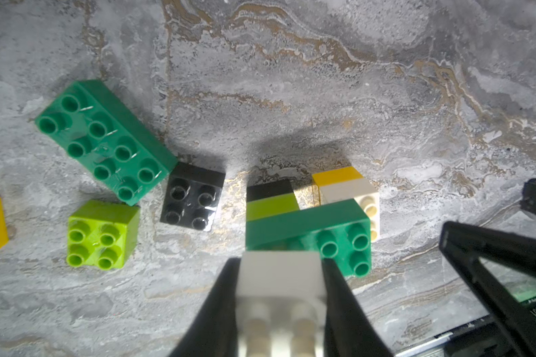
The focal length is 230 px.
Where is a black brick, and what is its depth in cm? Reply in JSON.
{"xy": [192, 196], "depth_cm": 13.9}
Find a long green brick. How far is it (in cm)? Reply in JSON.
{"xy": [103, 139], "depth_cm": 12.4}
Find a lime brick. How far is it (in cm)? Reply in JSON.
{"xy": [101, 233], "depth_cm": 13.6}
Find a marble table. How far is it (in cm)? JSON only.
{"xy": [348, 59], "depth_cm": 14.6}
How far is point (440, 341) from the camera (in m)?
0.24
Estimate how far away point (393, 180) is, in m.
0.18
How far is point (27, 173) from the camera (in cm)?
14.2
